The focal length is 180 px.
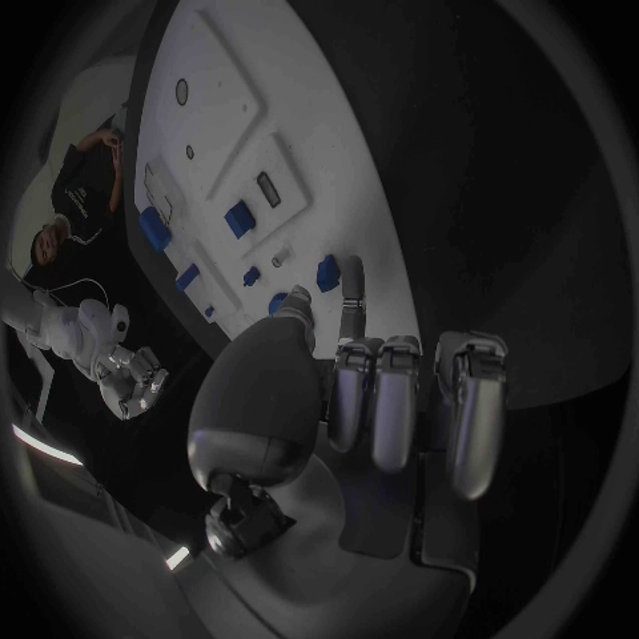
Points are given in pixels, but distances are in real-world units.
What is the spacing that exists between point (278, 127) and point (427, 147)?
101 mm

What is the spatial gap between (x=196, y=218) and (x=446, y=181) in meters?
0.26

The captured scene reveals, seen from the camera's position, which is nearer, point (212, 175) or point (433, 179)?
point (433, 179)

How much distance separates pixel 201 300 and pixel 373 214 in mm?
314

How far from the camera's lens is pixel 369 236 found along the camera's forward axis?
0.13 m

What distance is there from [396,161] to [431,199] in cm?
3.2

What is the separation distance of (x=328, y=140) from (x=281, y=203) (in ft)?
0.17

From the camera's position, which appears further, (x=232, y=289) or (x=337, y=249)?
(x=232, y=289)

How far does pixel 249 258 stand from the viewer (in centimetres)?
19.8

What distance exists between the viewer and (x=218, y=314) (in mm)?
297

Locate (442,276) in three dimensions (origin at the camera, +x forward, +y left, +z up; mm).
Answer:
(129, -100, 30)

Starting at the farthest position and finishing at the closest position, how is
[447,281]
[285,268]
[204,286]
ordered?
[204,286] → [285,268] → [447,281]

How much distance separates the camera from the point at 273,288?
214 millimetres

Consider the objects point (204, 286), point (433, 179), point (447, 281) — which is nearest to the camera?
point (433, 179)

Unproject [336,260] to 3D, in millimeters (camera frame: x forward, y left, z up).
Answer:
(156, -12, 43)

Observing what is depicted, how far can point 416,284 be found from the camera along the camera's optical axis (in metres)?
0.14

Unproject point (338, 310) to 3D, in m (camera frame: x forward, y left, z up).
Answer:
(0.194, -0.018, 0.009)

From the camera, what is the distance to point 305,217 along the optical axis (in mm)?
141

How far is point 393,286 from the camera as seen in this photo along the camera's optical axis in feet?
0.49

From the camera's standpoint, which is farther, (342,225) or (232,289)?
(232,289)

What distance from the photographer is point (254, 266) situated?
0.665 feet

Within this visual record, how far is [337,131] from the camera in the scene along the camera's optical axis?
0.09m

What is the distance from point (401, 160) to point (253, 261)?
6.67 inches
